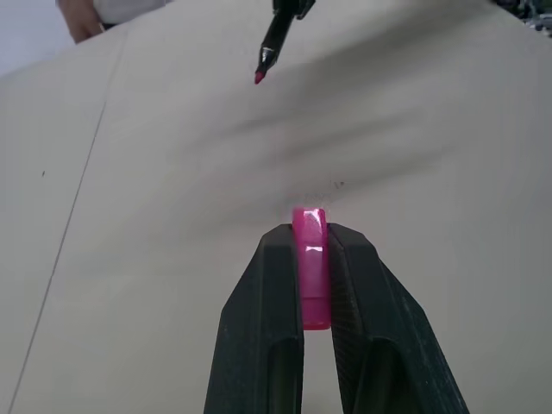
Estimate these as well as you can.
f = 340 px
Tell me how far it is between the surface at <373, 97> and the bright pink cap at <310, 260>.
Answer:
about 0.199 m
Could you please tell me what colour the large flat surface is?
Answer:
The surface is off-white.
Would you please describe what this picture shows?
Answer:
Dark gripper fingers hold a small, shiny pink cap-like object above a pale surface, with a dark pen-like object with a pink tip near the top and part of a person's hand in the upper left corner.
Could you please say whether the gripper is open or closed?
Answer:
Closed around a small pink object.
